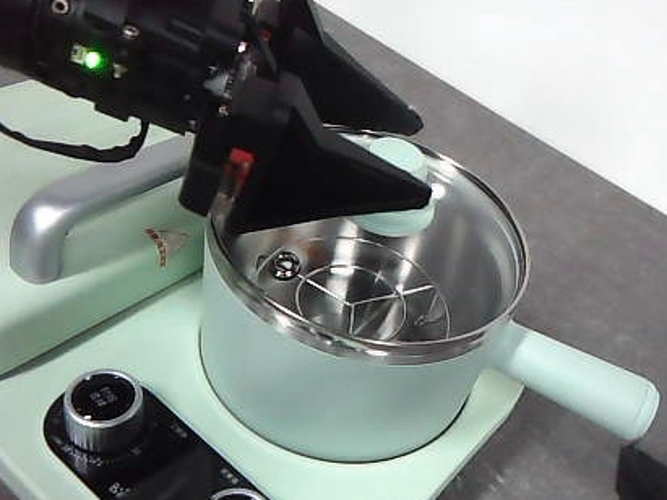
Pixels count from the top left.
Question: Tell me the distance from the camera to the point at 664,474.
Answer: I'd say 10.2 cm.

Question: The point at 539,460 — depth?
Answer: The depth is 44.7 cm.

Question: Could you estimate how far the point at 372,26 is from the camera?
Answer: Close to 83.5 cm.

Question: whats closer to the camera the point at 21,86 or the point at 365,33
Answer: I'd say the point at 21,86.

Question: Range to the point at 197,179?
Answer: I'd say 28.9 cm.

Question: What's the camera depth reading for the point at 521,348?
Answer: It's about 35.3 cm away.

